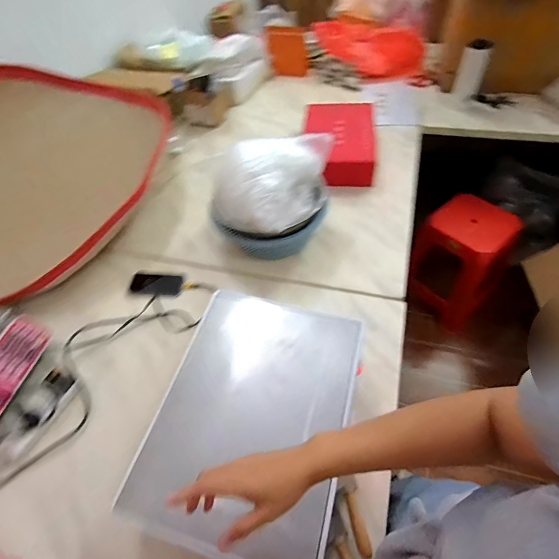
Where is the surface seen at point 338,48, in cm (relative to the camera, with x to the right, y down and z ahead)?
(25.0, -98.5, 151.0)

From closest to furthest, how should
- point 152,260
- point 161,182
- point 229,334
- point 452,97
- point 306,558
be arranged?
point 306,558
point 229,334
point 152,260
point 161,182
point 452,97

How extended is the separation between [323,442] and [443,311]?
1383 millimetres

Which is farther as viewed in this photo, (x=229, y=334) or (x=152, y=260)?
(x=152, y=260)

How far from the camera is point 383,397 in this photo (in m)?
0.712

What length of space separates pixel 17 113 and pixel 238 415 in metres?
1.347

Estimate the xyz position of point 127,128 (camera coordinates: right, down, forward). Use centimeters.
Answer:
(-64.8, -64.3, 150.3)

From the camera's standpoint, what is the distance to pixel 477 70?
1.235 m

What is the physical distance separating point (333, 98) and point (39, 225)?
1300 millimetres

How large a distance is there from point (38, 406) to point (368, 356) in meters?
0.703

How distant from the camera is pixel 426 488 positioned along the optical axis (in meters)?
0.642

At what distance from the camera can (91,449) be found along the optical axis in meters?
0.705

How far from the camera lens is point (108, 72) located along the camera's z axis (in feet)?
5.125

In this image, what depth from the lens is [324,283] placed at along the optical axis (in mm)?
912

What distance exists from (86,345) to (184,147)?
86.2 centimetres

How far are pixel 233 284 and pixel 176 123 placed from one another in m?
0.799

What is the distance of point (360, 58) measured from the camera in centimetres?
149.9

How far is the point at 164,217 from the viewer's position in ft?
3.569

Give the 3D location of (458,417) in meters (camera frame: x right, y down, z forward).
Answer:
(0.185, 0.143, 0.365)

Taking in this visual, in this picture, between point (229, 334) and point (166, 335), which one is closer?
point (229, 334)

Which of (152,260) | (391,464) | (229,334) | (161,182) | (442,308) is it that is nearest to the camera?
(391,464)

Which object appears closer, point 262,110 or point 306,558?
point 306,558

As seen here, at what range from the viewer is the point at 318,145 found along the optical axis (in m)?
0.861
